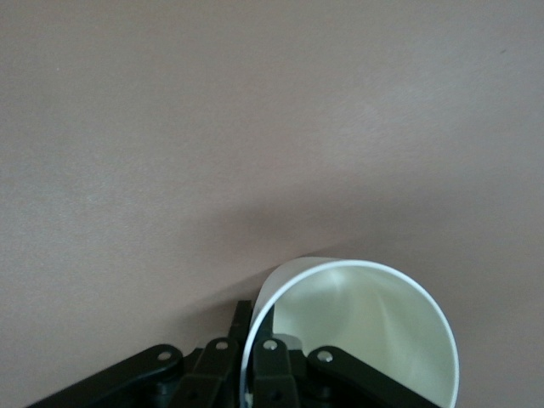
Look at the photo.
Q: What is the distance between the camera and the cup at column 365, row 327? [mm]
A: 187 millimetres
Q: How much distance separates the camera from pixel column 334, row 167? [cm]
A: 20.6 centimetres
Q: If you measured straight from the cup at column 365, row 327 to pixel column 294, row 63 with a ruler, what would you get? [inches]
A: 6.5 inches
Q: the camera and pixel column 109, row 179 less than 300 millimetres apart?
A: yep
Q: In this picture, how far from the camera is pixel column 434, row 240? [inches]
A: 8.4 inches
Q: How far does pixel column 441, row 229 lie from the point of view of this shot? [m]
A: 0.215 metres
